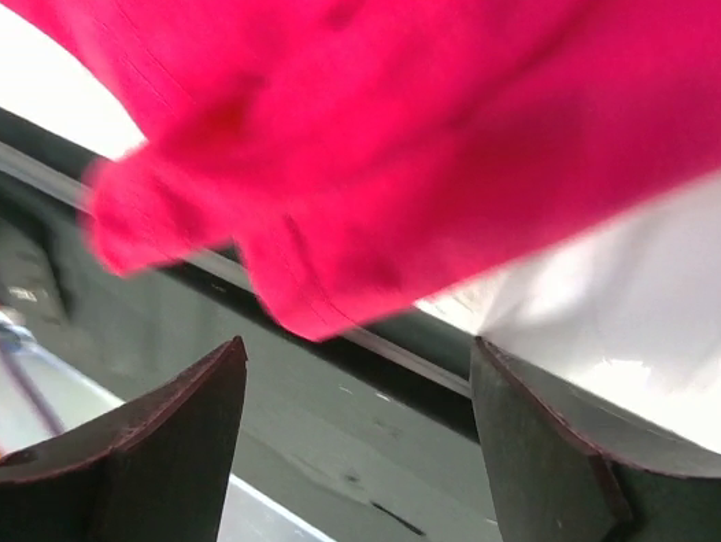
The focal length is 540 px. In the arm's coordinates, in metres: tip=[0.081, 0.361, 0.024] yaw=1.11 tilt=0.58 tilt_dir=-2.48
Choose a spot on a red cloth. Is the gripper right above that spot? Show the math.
Red cloth: pixel (395, 118)
Where the gripper would land: (388, 314)
Offset right in the image ≈ 0.011 m
Offset up in the image ≈ 0.069 m
Image right, in the arm's axes = (cos(yaw), sin(yaw)) = (cos(1.11), sin(1.11)) = (0.445, 0.896)
Image up, in the arm's axes = (-sin(yaw), cos(yaw)) = (-0.896, 0.445)
Move = offset right × image right + offset up × image up = 0.011 × (0.445, 0.896) + 0.069 × (-0.896, 0.445) = (-0.057, 0.041) m
Target = tip + move = (0.081, 0.361) + (-0.057, 0.041) = (0.024, 0.402) m
Length of the move = √((-0.057)² + 0.041²) = 0.070 m
Lined up (within 0.02 m)? 0.070 ≥ 0.02, so no
